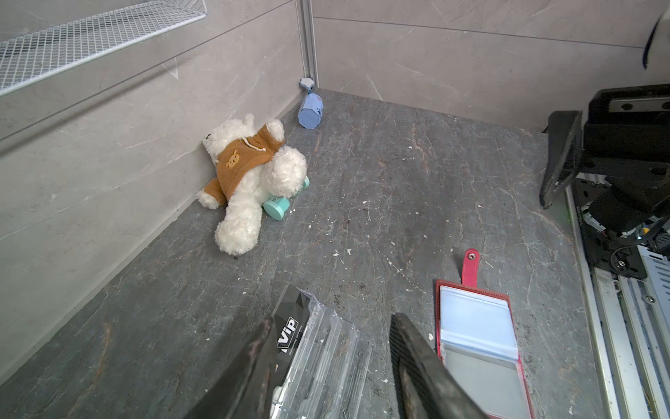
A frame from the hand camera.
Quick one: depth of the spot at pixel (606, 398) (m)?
0.282

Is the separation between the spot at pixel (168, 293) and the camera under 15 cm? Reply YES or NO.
NO.

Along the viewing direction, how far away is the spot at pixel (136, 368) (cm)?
32.0

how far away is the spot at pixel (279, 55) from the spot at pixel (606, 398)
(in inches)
34.5

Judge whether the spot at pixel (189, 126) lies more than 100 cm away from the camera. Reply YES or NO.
NO.

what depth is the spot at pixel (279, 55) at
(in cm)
67.8

